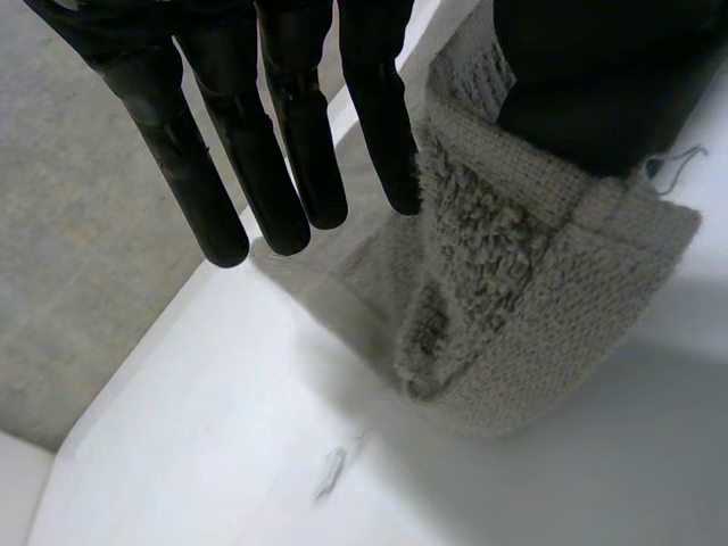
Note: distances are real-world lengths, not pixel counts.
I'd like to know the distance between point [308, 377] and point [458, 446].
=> 91 mm
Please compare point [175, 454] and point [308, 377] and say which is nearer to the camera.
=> point [308, 377]
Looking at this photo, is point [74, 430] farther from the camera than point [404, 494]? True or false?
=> true
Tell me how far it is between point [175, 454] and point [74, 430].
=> 427 mm
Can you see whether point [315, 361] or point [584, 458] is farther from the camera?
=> point [315, 361]
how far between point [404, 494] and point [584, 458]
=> 52 mm
